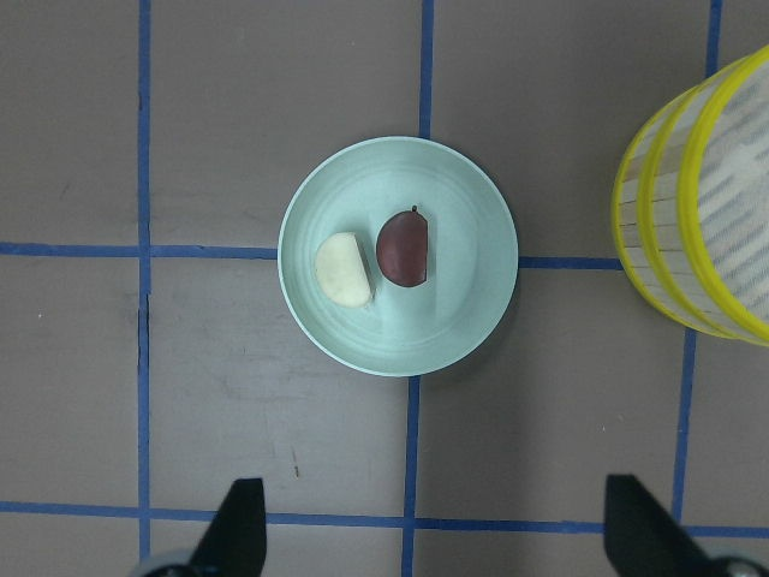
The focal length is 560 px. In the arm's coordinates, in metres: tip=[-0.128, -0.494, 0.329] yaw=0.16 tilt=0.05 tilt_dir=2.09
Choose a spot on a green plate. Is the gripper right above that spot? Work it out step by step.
Green plate: at (412, 331)
Spot straight below the gripper: (408, 331)
Offset right in the picture ≈ 0.003 m
Offset up in the picture ≈ 0.001 m
Picture right, in the arm's axes = (cos(yaw), sin(yaw)) = (cos(0.16), sin(0.16)) = (0.987, 0.159)
Picture up, in the arm's axes = (-sin(yaw), cos(yaw)) = (-0.159, 0.987)
Move = offset right × picture right + offset up × picture up = 0.003 × (0.987, 0.159) + 0.001 × (-0.159, 0.987) = (0.003, 0.001) m
Goal = tip + move = (-0.128, -0.494) + (0.003, 0.001) = (-0.125, -0.493) m
Length of the move = √(0.003² + 0.001²) = 0.003 m
Lined up (within 0.02 m)? 0.003 < 0.02, so yes
